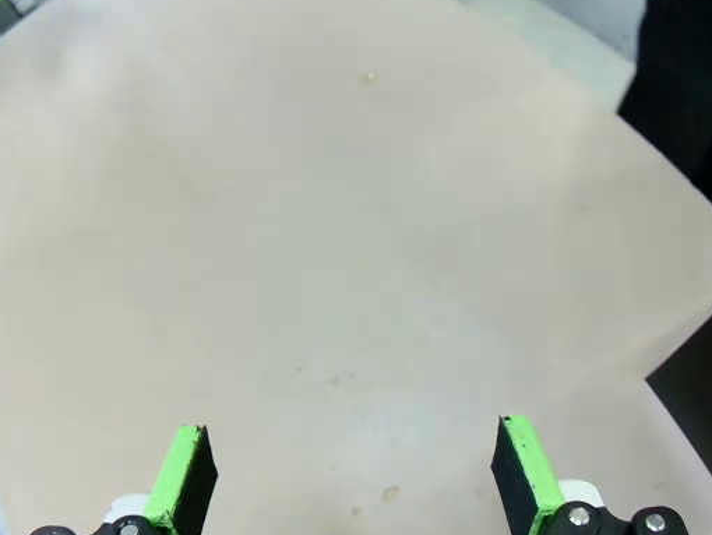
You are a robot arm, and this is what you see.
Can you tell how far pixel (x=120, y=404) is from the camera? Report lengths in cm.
Pixel (x=120, y=404) sits about 33.4 centimeters away.

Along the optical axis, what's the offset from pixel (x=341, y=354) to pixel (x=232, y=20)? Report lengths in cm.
That's about 21.2 centimeters.

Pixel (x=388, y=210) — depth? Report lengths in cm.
The depth is 36.9 centimeters.

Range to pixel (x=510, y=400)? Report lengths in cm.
Looks like 29.1 centimeters.

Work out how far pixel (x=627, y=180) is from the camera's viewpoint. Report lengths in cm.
Roughly 34.7 centimeters.

